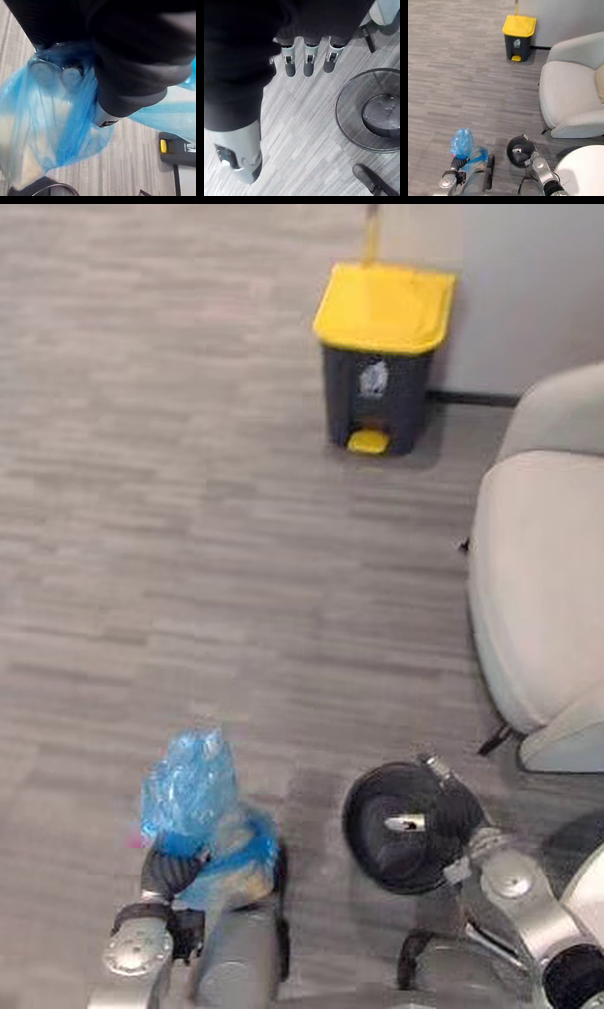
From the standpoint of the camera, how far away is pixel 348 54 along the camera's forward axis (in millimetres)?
644

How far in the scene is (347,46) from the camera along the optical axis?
65.4 cm

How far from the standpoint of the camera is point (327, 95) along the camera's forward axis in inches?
26.51

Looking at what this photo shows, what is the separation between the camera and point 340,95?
392 millimetres

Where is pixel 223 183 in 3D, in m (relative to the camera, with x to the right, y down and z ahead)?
(-0.826, 0.903, 1.224)

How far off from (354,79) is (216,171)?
5.873 feet

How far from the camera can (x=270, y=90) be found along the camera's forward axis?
1017 mm

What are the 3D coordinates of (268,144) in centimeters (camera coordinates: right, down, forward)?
(-25.5, 35.0, 91.0)

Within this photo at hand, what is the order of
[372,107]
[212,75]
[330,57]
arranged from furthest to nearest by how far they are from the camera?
[372,107]
[330,57]
[212,75]

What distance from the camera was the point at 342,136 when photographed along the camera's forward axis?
58.6 cm

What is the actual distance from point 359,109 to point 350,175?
0.29 metres

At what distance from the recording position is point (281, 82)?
0.94m

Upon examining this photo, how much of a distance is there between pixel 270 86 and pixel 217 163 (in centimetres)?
118.4

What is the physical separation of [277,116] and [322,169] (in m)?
0.46

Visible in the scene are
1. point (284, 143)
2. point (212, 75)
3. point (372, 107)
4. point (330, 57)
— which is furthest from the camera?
point (284, 143)

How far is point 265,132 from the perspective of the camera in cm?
95.5

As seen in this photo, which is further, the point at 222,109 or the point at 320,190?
the point at 320,190

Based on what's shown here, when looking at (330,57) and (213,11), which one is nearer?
(213,11)

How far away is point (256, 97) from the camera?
5.5cm

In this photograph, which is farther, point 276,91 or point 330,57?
point 276,91

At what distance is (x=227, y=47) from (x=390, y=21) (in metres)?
0.54

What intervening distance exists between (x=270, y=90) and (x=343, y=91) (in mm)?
744

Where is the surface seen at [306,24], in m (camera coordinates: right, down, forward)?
(0.002, -0.034, 0.058)
